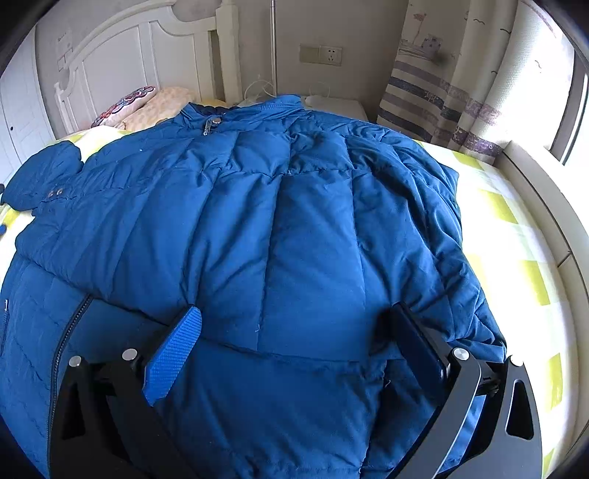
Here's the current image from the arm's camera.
Along the camera's viewing axis, pixel (x=301, y=360) is 4.0in out.
The distance between the lens and pixel (x=406, y=287) is 4.5in.
Pixel (x=453, y=275) appears at a camera distance of 4.4in.
In the real scene, pixel (x=429, y=373) and pixel (x=406, y=287) are separated by 2.2in, point to point.
The segment joining pixel (x=240, y=338) and pixel (x=214, y=179) has a length of 5.0in.
